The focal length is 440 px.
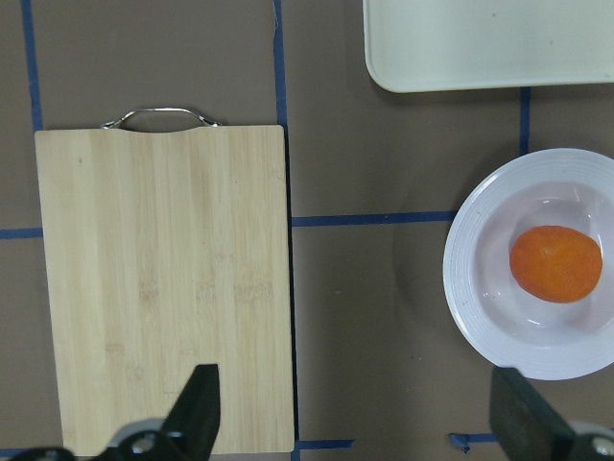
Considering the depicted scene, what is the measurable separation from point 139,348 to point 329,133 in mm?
291

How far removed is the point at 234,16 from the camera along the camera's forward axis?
1.410 ft

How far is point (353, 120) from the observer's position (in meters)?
0.442

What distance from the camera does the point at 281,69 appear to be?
1.430ft

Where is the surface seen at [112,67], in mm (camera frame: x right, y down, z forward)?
(-193, -161, 435)

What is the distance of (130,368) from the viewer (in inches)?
18.04

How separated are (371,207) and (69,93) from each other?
320 millimetres

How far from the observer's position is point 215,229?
44.4 cm

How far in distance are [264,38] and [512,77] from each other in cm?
24.6

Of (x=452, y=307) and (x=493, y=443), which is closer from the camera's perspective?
(x=452, y=307)

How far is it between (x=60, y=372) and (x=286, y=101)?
0.361 metres

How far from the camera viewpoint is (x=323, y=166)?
447 mm

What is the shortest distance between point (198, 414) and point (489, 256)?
38.6cm

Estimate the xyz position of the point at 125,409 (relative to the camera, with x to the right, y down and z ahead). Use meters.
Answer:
(-0.192, 0.184, 0.463)

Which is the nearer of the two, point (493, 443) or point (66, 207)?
point (66, 207)

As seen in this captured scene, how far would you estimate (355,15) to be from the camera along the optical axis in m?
0.430

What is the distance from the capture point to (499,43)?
0.431 meters

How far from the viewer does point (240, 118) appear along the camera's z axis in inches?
17.36

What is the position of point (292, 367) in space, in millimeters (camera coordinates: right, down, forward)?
(-18, 142, 470)

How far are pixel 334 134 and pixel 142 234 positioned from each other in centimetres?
21.6

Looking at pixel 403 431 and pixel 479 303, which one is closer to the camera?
pixel 479 303
